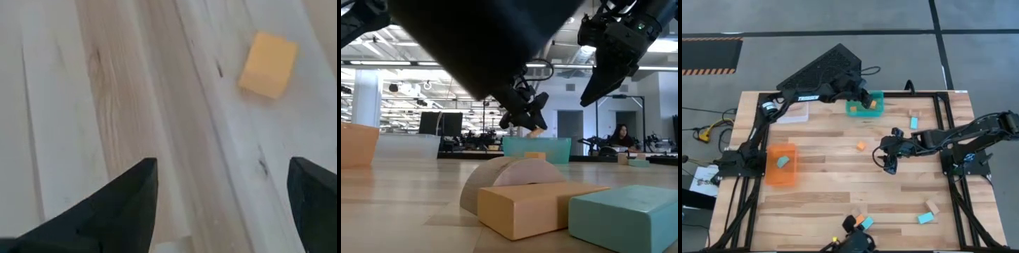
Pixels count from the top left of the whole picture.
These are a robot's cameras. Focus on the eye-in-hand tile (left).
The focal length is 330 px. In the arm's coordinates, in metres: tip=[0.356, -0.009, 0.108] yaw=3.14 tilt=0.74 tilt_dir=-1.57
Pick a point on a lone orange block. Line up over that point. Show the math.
Lone orange block: pixel (268, 63)
Going straight down, the gripper lands at: (208, 211)
Offset right in the picture ≈ 0.039 m
Offset up in the picture ≈ 0.088 m
Picture right, in the arm's axes = (cos(yaw), sin(yaw)) = (cos(3.14), sin(3.14)) = (-1.000, 0.002)
Picture up, in the arm's axes = (-sin(yaw), cos(yaw)) = (-0.002, -1.000)
Move = offset right × picture right + offset up × picture up = 0.039 × (-1.000, 0.002) + 0.088 × (-0.002, -1.000) = (-0.039, -0.088) m
Goal = tip + move = (0.356, -0.009) + (-0.039, -0.088) = (0.317, -0.097) m
Length of the move = √((-0.039)² + (-0.088)²) = 0.096 m
Lined up before the move (within 0.02 m)? 0.096 ≥ 0.02, so no
